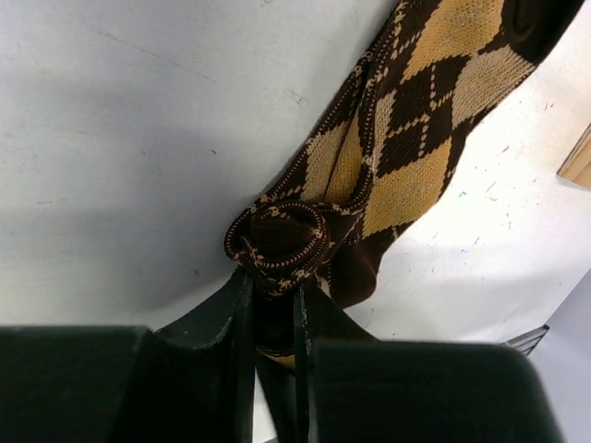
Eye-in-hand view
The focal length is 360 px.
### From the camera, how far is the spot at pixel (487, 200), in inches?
9.9 in

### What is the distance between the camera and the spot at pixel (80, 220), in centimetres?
10.9 cm

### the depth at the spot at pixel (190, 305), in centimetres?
15.3 cm

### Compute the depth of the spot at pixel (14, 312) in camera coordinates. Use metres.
0.114 m

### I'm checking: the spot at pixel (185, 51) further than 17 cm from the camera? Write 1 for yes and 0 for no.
0

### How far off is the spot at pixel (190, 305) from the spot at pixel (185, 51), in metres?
0.099 m

